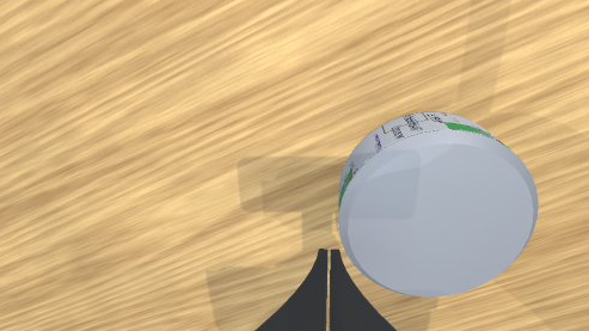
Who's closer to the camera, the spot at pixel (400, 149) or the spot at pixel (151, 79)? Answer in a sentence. Looking at the spot at pixel (400, 149) and the spot at pixel (151, 79), the camera sits closer to the spot at pixel (400, 149).
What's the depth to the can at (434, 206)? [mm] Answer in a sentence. The camera sees the can at (434, 206) at a depth of 135mm.
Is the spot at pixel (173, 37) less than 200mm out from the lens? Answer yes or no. Yes
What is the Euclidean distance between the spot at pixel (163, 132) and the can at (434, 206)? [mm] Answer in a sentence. In the real scene, the spot at pixel (163, 132) and the can at (434, 206) are separated by 133mm, point to point.
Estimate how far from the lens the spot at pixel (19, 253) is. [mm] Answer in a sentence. The camera is separated from the spot at pixel (19, 253) by 221mm.
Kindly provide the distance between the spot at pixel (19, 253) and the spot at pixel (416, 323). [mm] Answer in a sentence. The spot at pixel (19, 253) and the spot at pixel (416, 323) sit about 246mm from each other.
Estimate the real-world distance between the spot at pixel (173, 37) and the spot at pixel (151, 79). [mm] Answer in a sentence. The vector from the spot at pixel (173, 37) to the spot at pixel (151, 79) has a length of 23mm.
